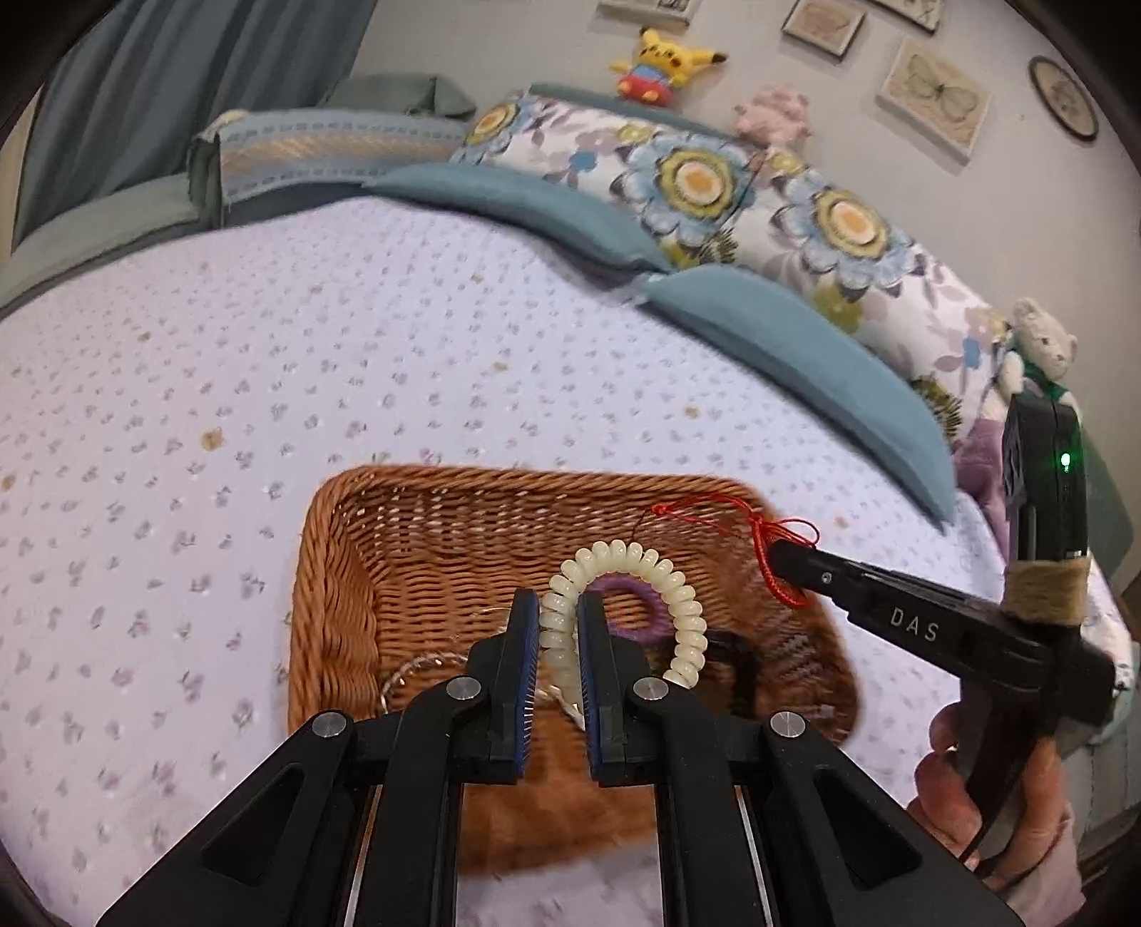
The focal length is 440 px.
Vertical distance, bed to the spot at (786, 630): 3.9 cm
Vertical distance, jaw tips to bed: 11.6 cm
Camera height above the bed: 22.8 cm
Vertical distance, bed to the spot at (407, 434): 0.0 cm
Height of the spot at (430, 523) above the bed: 3.3 cm
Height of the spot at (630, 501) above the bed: 5.2 cm
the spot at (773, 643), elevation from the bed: 2.7 cm
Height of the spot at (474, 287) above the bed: 0.0 cm
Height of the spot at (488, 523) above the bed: 3.4 cm
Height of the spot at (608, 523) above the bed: 3.7 cm
